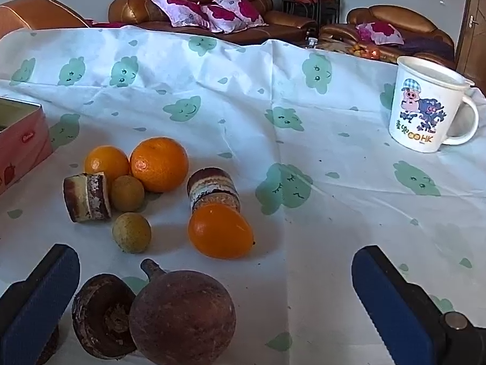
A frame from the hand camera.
how wide the small yellow fruit at (131, 229) is? Tell me briefly.
=> Around 0.025 metres across.
Say which is nearer to the lens: the cartoon mug or the small yellow fruit at (131, 229). Tell me briefly.
=> The small yellow fruit is closer.
